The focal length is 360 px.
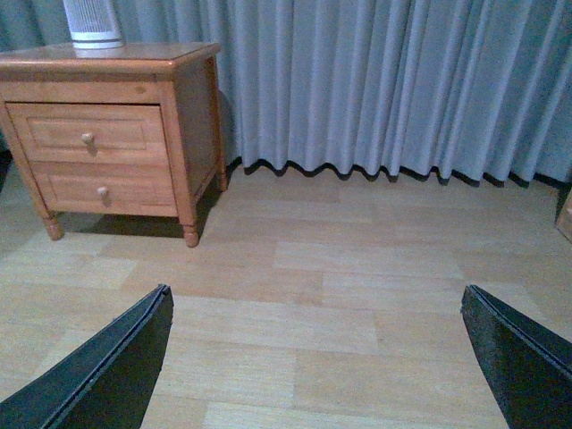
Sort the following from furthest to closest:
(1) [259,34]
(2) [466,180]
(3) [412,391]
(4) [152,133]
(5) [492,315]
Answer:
(2) [466,180], (1) [259,34], (4) [152,133], (3) [412,391], (5) [492,315]

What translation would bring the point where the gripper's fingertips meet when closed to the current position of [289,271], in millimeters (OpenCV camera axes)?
(0, 116, 844)

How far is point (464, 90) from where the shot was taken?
1.074 metres

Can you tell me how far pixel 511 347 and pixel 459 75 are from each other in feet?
3.893

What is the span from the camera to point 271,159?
136.5 centimetres

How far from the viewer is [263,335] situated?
76.1cm

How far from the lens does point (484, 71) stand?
1.048 metres

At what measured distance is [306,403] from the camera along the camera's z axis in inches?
24.88

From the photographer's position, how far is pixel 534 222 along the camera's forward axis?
117.2cm

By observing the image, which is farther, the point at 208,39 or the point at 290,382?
the point at 208,39

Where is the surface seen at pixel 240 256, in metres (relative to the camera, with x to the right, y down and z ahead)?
(-0.126, 0.104, 0.992)

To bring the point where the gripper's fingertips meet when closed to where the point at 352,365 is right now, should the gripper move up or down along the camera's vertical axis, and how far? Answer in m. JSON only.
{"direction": "down", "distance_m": 0.268}

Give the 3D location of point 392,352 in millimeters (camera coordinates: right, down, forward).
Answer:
(218, 275, 727)

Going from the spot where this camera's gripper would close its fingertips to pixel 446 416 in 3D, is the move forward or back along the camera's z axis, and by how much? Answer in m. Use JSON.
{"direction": "forward", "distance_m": 0.510}

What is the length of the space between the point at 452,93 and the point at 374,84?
24.2cm

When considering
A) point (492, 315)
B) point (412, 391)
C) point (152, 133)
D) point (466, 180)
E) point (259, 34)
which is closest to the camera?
point (492, 315)

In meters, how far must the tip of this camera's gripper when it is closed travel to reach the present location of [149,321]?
0.043

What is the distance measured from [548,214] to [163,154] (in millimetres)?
1255

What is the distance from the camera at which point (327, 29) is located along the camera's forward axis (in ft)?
3.524

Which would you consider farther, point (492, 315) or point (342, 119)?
point (342, 119)

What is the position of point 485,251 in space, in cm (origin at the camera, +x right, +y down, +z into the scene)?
(58.5, 9.6, 103.7)

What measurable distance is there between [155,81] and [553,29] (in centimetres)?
106.0

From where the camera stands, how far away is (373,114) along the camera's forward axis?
1.203 m

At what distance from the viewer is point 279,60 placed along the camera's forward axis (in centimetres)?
114.6

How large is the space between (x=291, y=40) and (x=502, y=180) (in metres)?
0.849

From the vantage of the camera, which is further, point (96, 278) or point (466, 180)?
point (466, 180)

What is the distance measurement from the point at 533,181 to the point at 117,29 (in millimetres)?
1518
